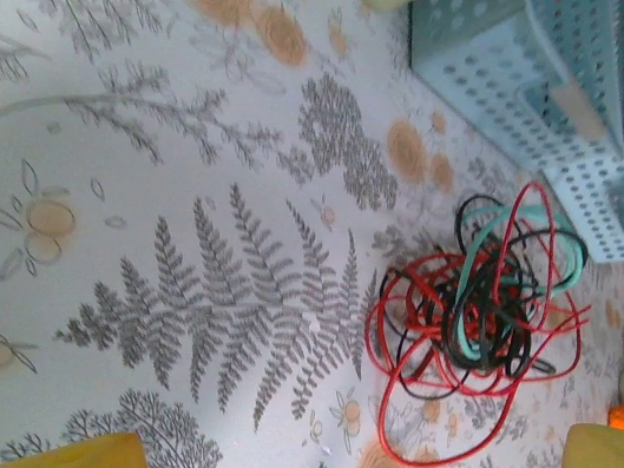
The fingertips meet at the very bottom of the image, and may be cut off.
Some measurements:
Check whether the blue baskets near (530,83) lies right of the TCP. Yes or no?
yes

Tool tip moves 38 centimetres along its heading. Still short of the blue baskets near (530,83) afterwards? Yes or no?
no

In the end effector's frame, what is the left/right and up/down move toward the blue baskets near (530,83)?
right: 11.8 centimetres, then up: 6.0 centimetres

